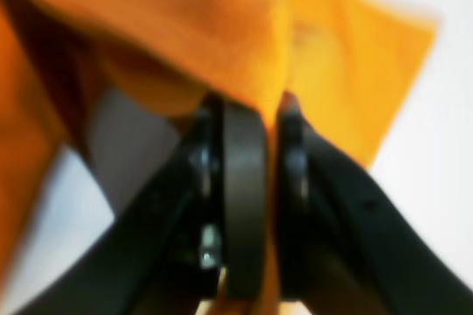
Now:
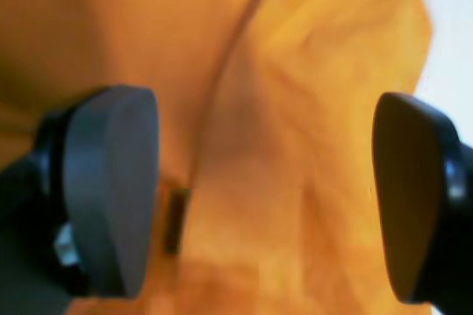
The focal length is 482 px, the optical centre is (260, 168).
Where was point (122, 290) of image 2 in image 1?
on the gripper
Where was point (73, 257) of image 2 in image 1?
on the gripper
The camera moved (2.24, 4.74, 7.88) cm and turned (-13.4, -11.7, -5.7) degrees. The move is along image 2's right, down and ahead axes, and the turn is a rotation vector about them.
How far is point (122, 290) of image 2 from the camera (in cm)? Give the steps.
In image 1: it moves with the camera, so can't triangulate
Depth by eye ≈ 9.3 cm
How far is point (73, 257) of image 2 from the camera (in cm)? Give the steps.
In image 1: it moves with the camera, so can't triangulate
Depth by eye ≈ 8.7 cm
